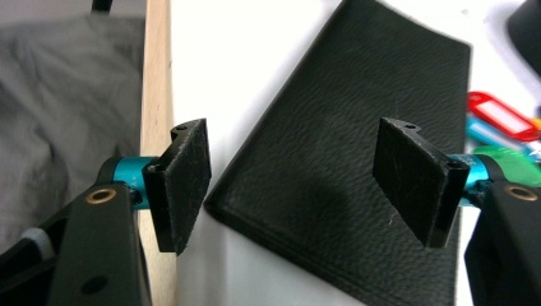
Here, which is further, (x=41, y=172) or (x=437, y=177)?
(x=41, y=172)

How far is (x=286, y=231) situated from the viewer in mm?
107

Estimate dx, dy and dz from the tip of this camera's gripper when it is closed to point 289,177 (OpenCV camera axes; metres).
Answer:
(-0.001, 0.004, 0.006)

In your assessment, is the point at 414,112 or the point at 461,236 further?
the point at 414,112

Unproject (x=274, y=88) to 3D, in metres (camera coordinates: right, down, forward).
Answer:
(0.003, -0.036, 0.158)

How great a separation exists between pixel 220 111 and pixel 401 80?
0.347 ft

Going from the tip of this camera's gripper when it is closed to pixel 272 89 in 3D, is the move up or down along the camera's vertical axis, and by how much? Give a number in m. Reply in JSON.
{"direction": "up", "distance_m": 0.042}

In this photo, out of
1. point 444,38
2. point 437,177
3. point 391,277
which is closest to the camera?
point 437,177

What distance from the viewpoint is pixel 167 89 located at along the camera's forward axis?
146mm

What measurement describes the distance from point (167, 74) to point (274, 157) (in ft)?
0.26

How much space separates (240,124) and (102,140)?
131 mm

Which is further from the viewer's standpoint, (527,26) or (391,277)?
(527,26)

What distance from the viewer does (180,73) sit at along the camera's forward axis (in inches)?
5.93

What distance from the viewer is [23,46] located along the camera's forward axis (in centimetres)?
21.9

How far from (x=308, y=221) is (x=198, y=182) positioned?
4.6cm

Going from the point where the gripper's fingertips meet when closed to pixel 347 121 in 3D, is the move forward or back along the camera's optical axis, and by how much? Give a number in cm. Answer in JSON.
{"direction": "forward", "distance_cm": 2.6}

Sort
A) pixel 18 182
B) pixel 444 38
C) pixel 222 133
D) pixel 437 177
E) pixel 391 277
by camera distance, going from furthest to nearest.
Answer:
pixel 444 38 > pixel 18 182 > pixel 222 133 > pixel 391 277 > pixel 437 177

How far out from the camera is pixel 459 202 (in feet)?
0.24

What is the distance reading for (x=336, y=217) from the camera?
4.49 inches

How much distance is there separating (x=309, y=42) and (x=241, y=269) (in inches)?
5.85

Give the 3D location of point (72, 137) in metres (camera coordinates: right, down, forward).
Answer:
(-0.146, -0.011, 0.203)

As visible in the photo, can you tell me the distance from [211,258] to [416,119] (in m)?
0.12

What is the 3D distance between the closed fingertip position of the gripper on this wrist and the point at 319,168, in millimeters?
17

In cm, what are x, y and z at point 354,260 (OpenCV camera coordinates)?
(3.2, 4.2, 10.7)

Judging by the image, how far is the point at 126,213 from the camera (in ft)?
0.21

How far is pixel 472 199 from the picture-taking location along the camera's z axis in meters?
0.07

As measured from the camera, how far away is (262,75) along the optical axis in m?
0.16
